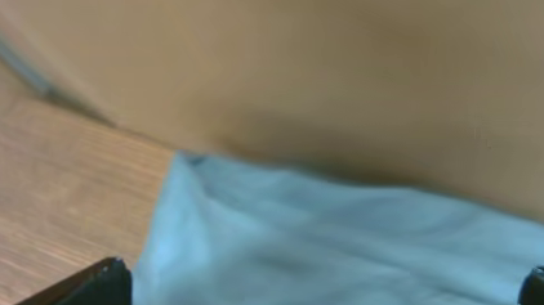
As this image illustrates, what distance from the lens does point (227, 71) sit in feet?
0.78

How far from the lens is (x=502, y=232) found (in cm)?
21.6

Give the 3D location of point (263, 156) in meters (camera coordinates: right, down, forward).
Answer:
(-0.005, 0.003, 0.317)

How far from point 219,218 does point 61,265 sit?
184 millimetres

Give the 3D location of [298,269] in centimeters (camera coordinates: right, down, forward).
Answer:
(1.5, 6.2, 22.4)

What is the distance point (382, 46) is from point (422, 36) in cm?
1.9

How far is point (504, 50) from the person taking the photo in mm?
139

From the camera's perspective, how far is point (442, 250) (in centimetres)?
21.6

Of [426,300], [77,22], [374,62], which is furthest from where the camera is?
[77,22]

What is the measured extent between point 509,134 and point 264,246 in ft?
0.44

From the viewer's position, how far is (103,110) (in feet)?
1.27

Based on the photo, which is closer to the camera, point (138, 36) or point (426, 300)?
point (426, 300)

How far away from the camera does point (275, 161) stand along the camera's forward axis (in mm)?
315

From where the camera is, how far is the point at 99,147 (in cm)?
40.7

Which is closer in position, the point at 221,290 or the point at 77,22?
the point at 221,290

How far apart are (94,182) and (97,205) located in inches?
0.94

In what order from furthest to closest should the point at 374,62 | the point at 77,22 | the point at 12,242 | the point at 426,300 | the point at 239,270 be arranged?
the point at 12,242 → the point at 77,22 → the point at 239,270 → the point at 426,300 → the point at 374,62

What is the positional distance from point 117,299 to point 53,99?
0.40m

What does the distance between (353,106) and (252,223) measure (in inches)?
3.28

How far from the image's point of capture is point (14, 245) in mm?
364

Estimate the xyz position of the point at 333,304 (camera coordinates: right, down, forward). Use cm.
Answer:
(3.2, 7.9, 21.9)

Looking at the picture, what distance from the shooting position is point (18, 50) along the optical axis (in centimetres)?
36.7

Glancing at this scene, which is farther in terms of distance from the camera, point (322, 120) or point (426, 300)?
point (322, 120)
